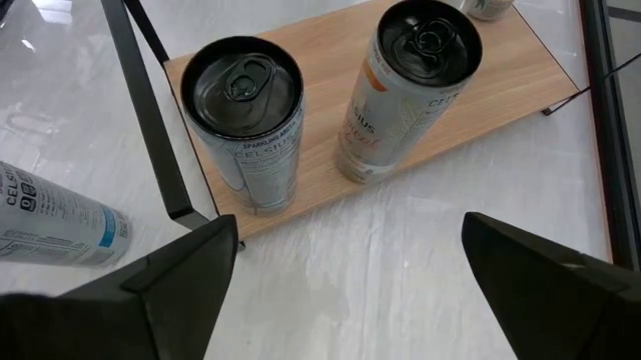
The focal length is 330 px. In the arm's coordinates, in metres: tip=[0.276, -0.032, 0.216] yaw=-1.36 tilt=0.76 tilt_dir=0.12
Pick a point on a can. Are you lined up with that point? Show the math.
Can: at (422, 61)
Where the gripper would land if lowered straight down: (311, 289)
Offset right in the picture ≈ 0.041 m
Offset up in the picture ≈ 0.091 m
Picture right, in the arm's axes = (cos(yaw), sin(yaw)) = (cos(-1.36), sin(-1.36)) = (0.209, -0.978)
Picture up, in the arm's axes = (-sin(yaw), cos(yaw)) = (0.978, 0.209)
Move = offset right * picture right + offset up * picture up = 0.041 * (0.209, -0.978) + 0.091 * (0.978, 0.209) = (0.098, -0.021) m
Goal = tip + move = (0.276, -0.032) + (0.098, -0.021) = (0.374, -0.053) m
Distance to move = sqrt(0.098^2 + (-0.021)^2) = 0.100 m
Lined up (within 0.02 m)? 0.100 >= 0.02, so no
